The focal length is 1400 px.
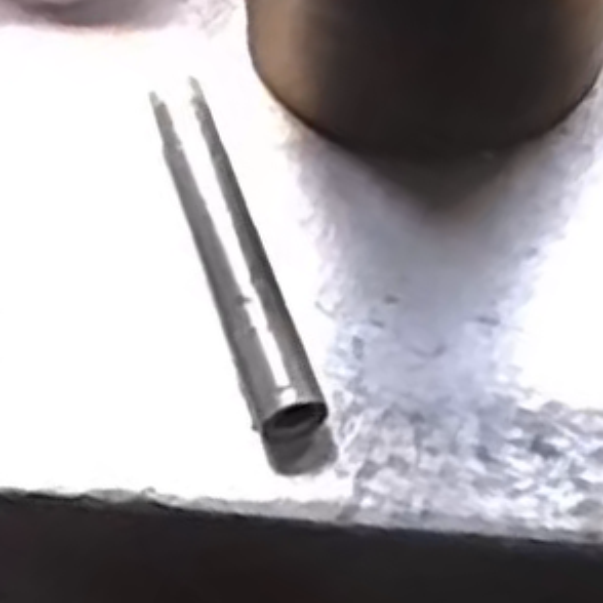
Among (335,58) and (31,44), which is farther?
(31,44)

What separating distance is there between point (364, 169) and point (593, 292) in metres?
0.087

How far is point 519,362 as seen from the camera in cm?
44.2

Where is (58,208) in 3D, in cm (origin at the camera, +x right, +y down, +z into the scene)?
(-8.2, -3.2, 47.0)

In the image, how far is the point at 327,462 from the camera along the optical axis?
1.392 ft

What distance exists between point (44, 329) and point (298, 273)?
0.276 feet

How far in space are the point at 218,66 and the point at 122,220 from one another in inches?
2.97

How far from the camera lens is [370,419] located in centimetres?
43.1

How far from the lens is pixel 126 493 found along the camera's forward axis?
0.414 m

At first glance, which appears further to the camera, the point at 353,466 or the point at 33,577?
the point at 33,577

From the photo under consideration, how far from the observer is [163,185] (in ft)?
1.537

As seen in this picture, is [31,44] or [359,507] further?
[31,44]

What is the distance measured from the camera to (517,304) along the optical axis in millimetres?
453

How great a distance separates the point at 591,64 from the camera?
1.593 feet

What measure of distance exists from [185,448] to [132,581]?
3.97 inches

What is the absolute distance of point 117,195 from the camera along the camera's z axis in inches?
18.50

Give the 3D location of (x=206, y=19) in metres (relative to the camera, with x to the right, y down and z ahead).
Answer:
(-0.036, -0.106, 0.522)

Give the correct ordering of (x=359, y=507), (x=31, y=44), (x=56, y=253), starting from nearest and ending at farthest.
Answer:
(x=359, y=507), (x=56, y=253), (x=31, y=44)

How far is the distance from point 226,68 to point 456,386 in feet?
0.483

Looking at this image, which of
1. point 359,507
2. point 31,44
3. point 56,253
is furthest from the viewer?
point 31,44

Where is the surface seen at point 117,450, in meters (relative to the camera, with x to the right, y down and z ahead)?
(-0.055, 0.045, 0.423)

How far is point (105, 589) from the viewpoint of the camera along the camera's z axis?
1.660ft

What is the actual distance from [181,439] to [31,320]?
66 mm
